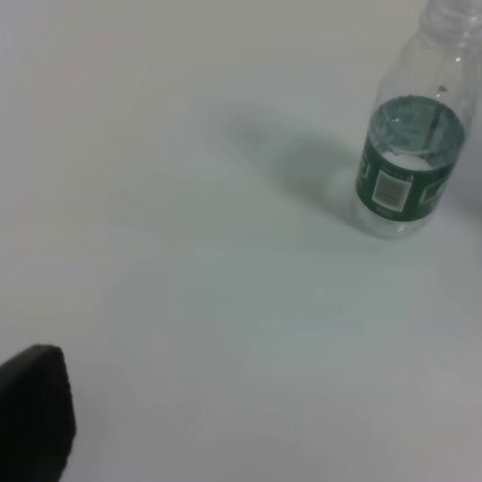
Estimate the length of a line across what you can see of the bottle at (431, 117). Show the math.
Physical size ≈ 5.4 cm
Endpoints: (376, 101), (468, 128)
Size in the image = sqrt((468 - 376)^2 + (128 - 101)^2) = 96 px
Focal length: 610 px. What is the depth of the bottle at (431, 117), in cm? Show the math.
Depth = focal length * physical size / size in the image = 610 * 5.4 / 96 = 34.3 cm
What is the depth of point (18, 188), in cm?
42.6
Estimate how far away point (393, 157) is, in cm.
35.2
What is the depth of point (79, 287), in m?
0.377
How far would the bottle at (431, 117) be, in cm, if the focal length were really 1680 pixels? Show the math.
Depth = focal length * physical size / size in the image = 1680 * 5.4 / 96 = 94.5 cm
